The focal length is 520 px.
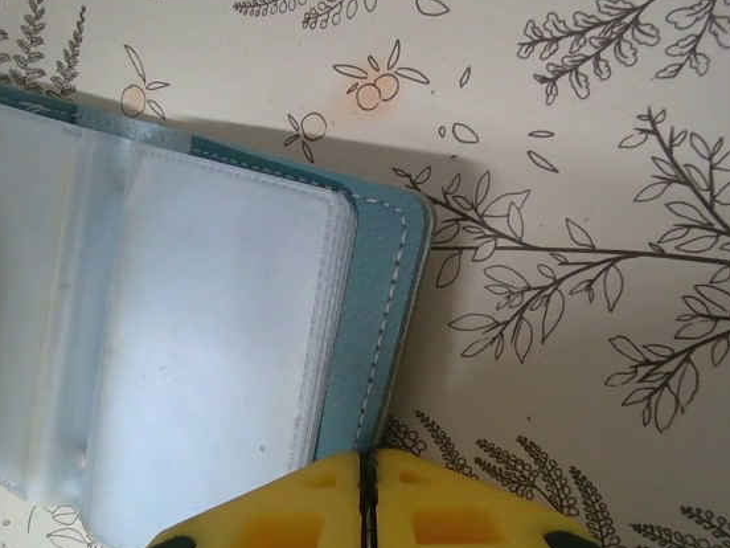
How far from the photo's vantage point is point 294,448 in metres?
0.09

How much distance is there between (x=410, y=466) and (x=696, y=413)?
0.144ft

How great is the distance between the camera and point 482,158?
89mm

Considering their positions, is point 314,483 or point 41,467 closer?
point 314,483

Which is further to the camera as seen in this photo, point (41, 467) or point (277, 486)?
point (41, 467)

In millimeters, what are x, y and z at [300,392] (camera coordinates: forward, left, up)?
(90, 11, -21)

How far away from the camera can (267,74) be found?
0.11 metres

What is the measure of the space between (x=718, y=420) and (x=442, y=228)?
0.05 metres

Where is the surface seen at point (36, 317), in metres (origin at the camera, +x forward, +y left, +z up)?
(0.117, 0.076, -0.010)

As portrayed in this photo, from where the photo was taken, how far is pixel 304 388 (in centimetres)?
9.0

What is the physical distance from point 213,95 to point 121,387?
6.7 cm

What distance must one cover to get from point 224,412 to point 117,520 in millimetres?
46

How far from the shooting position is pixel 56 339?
115 mm

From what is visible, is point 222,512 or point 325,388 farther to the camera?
point 325,388

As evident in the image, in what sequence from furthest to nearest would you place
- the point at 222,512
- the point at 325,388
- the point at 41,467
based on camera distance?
the point at 41,467
the point at 325,388
the point at 222,512

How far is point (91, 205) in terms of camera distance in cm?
11.0

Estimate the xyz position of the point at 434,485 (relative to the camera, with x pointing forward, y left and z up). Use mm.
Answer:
(75, -10, -31)

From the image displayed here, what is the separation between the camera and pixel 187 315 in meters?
0.10

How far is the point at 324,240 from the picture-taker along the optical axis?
0.09 metres

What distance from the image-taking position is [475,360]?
91mm

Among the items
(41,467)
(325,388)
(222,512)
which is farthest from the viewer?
(41,467)
